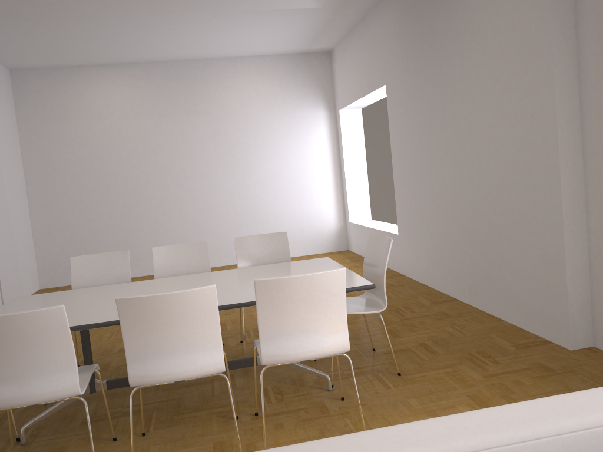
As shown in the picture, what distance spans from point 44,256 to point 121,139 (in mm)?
2257

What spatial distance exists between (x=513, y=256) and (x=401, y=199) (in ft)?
7.89

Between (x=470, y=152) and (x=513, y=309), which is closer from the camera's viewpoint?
(x=513, y=309)

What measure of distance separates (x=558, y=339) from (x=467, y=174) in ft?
5.52

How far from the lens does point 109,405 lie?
3518 millimetres

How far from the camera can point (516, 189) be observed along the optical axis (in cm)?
411

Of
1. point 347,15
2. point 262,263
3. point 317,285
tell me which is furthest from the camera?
point 347,15

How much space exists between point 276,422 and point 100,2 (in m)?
4.39

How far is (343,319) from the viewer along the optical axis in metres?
2.75

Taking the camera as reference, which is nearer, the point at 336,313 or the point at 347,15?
the point at 336,313

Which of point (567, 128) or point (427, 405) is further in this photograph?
point (567, 128)

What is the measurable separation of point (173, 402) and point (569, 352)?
274cm

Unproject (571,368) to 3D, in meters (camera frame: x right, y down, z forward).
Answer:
(1.75, 0.99, 3.39)

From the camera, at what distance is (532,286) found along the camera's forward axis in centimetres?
406

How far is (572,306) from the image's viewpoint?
3666 millimetres

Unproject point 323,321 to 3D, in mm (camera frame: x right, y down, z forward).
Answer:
(115, 554, 2713)

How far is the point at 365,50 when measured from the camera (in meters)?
7.25

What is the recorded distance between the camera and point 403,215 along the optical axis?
6561 millimetres

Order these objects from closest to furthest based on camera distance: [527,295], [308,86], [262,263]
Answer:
[527,295] < [262,263] < [308,86]

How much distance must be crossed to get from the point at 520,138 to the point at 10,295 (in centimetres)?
675

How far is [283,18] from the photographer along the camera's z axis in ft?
22.7

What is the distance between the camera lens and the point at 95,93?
842cm

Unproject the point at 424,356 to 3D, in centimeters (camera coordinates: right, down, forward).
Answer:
(91, 104, 385)
